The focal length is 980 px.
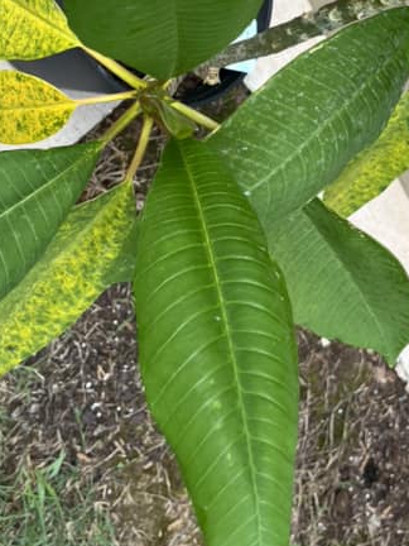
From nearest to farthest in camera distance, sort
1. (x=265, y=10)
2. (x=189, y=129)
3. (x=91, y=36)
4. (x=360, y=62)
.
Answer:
(x=91, y=36) < (x=360, y=62) < (x=189, y=129) < (x=265, y=10)

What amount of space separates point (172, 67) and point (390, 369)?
161 centimetres

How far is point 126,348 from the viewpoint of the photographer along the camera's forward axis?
1.95 m

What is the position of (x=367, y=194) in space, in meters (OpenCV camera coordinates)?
(0.23, -0.11, 1.36)

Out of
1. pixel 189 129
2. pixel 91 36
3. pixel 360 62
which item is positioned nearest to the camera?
pixel 91 36

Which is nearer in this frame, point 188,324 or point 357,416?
point 188,324

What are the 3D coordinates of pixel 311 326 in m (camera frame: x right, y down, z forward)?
(0.14, 0.07, 1.27)

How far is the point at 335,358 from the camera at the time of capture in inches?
86.5

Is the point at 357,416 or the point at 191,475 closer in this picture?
the point at 191,475

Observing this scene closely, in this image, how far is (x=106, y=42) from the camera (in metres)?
0.70

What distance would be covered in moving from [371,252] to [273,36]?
11.5 inches

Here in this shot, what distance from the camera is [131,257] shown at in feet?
3.86

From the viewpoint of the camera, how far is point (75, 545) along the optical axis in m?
1.99

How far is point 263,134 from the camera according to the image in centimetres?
86

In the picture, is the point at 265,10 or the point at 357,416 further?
the point at 357,416

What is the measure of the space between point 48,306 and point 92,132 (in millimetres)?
740

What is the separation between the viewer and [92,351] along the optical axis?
1930 mm

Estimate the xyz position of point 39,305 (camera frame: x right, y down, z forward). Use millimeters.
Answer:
(-196, 37, 1199)

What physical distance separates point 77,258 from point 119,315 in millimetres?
778

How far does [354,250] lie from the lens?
1.20 meters

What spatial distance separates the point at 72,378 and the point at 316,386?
0.56 meters

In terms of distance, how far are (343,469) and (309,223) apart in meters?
1.17

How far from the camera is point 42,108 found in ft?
3.48
